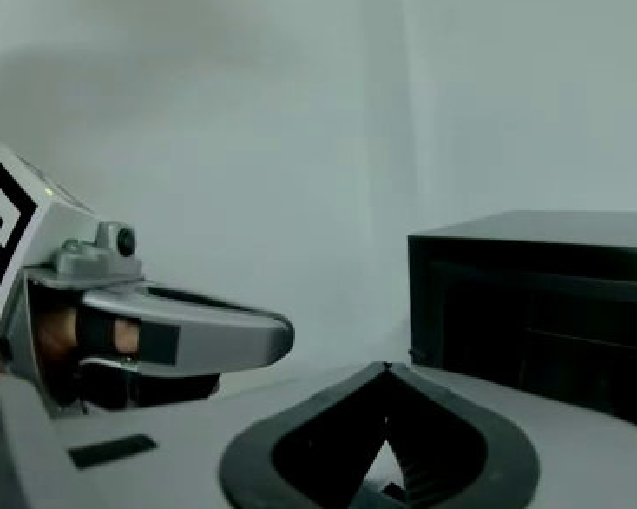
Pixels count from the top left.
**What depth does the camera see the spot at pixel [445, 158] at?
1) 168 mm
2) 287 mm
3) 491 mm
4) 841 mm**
3

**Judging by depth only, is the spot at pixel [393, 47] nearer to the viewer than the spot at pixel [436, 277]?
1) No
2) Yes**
1

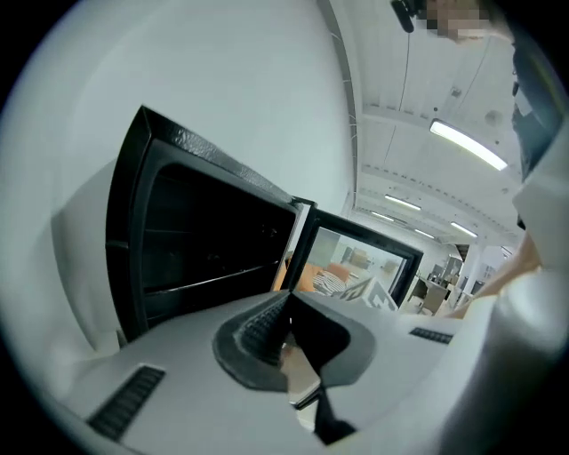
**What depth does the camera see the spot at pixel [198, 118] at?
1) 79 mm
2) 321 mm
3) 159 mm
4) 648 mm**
2

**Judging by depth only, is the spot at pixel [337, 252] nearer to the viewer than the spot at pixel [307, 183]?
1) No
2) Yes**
2

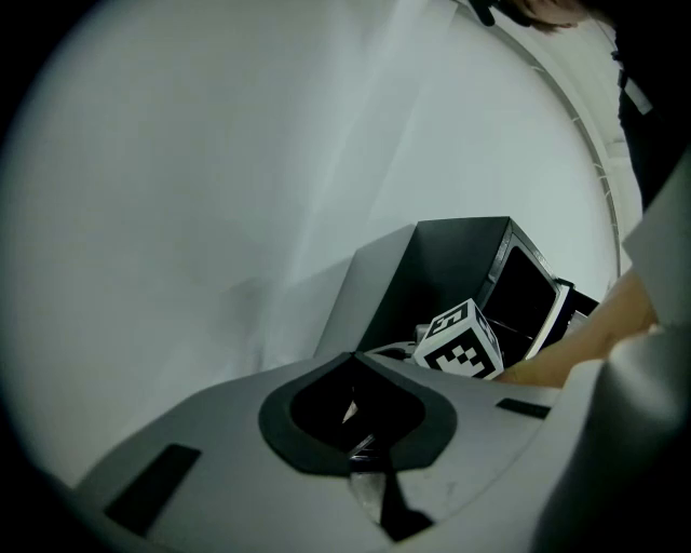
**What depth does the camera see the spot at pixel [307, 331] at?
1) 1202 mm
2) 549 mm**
2

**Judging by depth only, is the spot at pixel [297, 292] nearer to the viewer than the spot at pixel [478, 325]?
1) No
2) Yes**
1

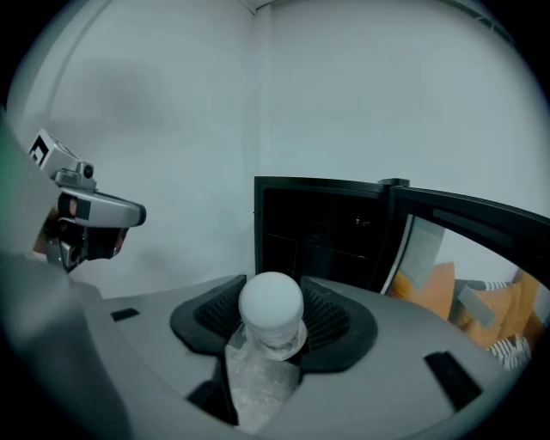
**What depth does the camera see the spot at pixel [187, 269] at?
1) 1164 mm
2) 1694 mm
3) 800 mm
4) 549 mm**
4

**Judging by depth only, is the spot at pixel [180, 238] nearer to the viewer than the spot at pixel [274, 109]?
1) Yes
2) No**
1

